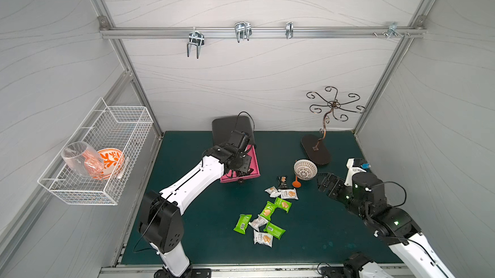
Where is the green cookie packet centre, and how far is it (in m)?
(267, 212), 0.911 m
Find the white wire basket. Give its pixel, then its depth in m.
(107, 145), 0.755 m
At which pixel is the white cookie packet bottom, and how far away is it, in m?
(262, 238), 0.827 m
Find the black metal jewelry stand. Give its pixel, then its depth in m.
(319, 156), 1.110 m
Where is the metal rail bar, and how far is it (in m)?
(412, 33), 0.808 m
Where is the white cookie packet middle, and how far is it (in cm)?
(260, 221), 87.6 cm
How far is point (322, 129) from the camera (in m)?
1.021
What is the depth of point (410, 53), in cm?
88.1
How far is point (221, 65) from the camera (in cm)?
96.6
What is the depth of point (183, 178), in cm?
52.4
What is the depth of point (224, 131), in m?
1.031
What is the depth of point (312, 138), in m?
1.203
